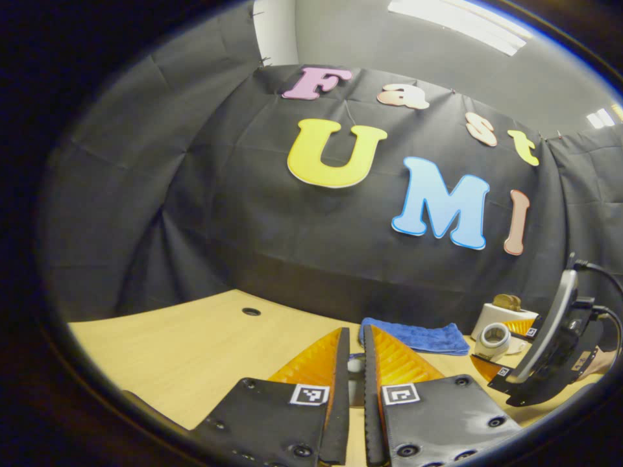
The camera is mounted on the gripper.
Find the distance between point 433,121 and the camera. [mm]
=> 719
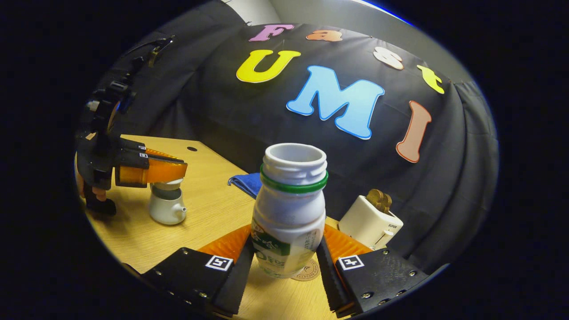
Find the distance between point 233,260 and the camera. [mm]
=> 62
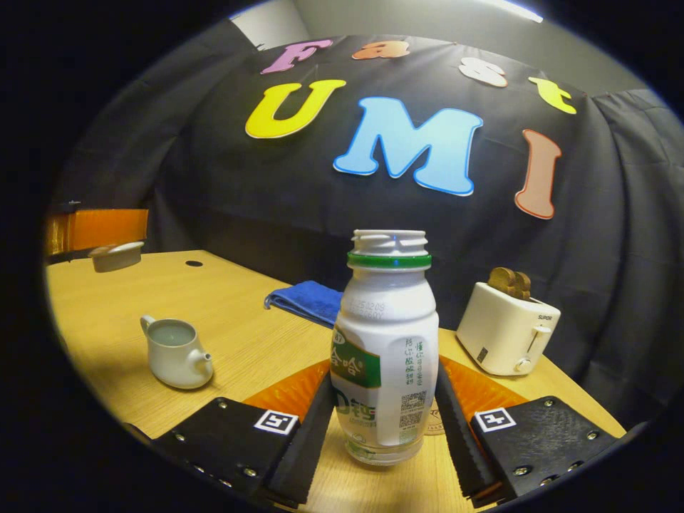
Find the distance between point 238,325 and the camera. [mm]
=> 359
